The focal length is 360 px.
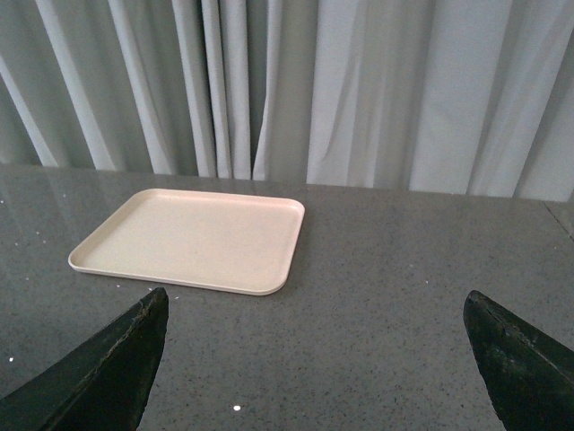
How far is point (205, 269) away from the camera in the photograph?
0.477 metres

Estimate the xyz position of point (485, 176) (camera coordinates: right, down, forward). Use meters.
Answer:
(0.339, -0.074, 0.608)

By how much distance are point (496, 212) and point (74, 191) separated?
0.760 meters

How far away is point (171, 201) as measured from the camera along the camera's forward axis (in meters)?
0.634

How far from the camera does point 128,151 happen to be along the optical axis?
752 mm

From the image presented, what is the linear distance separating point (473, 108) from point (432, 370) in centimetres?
39.8

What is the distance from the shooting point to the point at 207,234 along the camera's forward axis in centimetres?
54.7

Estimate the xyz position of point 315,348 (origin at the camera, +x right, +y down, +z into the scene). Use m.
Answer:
(0.029, 0.135, 0.372)

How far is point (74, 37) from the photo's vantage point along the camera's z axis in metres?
0.609

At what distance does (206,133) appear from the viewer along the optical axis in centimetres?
66.7

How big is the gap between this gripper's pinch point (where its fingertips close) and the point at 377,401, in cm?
27.4

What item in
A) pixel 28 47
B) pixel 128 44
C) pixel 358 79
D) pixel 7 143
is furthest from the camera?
pixel 7 143

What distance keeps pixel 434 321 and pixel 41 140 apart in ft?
2.666

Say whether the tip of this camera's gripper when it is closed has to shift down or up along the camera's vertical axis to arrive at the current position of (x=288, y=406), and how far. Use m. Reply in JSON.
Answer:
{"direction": "down", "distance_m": 0.145}

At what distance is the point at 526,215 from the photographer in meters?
0.586

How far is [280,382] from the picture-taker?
0.340m

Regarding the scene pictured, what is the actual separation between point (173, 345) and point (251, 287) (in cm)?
11.4

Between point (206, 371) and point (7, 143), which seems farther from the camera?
point (7, 143)

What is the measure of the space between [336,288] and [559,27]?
44.1cm

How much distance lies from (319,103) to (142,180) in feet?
1.251

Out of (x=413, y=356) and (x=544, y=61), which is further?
(x=544, y=61)

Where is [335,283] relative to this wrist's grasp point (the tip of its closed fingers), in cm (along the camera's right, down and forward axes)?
(5.4, 5.8, 35.3)

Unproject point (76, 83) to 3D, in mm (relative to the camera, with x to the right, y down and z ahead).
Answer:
(-384, -247, 645)

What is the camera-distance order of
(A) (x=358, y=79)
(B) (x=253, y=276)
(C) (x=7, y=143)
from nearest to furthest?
(B) (x=253, y=276)
(A) (x=358, y=79)
(C) (x=7, y=143)

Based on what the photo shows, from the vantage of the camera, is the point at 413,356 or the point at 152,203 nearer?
the point at 413,356

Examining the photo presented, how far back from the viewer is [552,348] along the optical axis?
0.075 m

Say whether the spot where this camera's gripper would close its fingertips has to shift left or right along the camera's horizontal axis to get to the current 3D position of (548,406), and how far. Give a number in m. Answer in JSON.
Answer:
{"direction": "right", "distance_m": 0.045}
